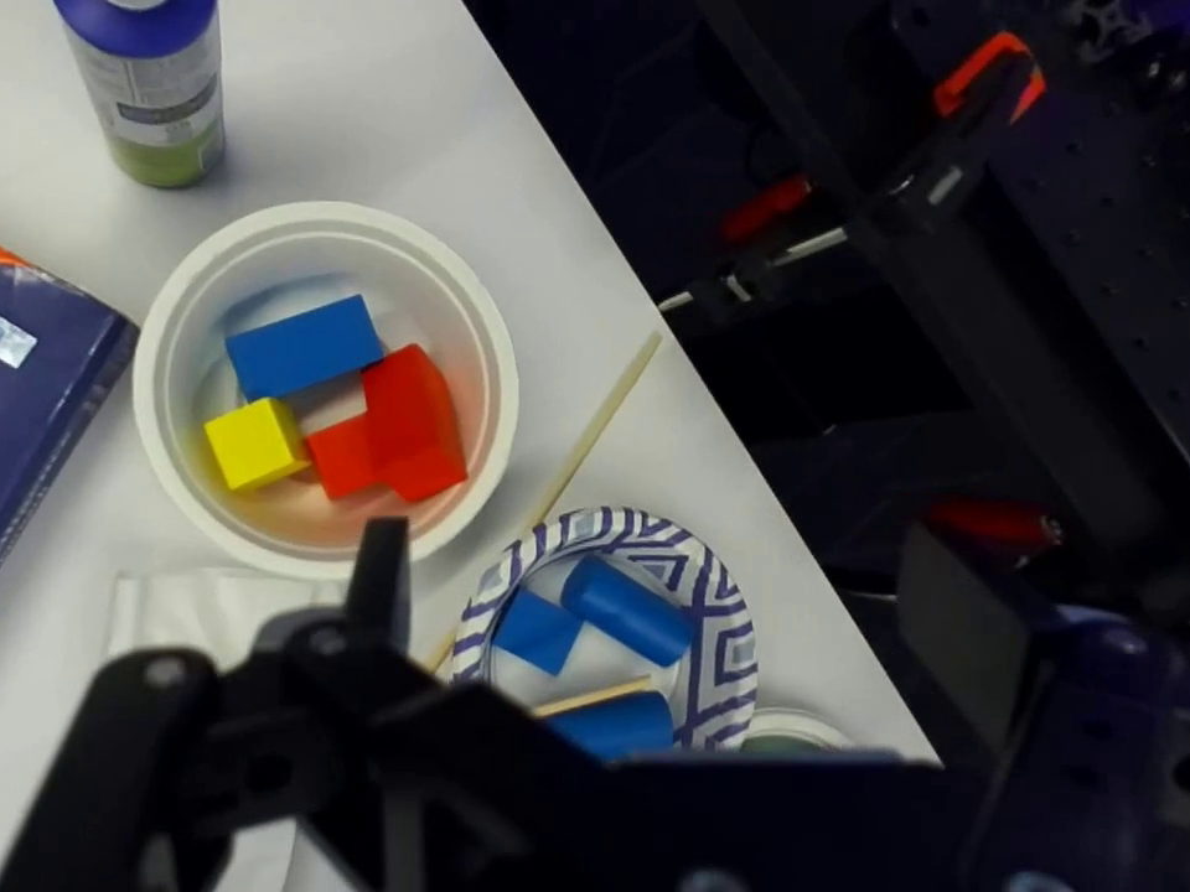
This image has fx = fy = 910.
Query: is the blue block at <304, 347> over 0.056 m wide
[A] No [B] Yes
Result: [A] No
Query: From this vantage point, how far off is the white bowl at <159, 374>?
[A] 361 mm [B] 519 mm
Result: [A] 361 mm
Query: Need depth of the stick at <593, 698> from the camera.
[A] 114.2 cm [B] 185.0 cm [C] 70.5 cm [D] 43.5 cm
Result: [D] 43.5 cm
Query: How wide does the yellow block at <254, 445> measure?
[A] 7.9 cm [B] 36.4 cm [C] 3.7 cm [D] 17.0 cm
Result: [C] 3.7 cm
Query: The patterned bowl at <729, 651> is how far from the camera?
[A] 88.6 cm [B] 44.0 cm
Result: [B] 44.0 cm
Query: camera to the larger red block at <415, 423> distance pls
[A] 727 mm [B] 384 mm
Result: [B] 384 mm
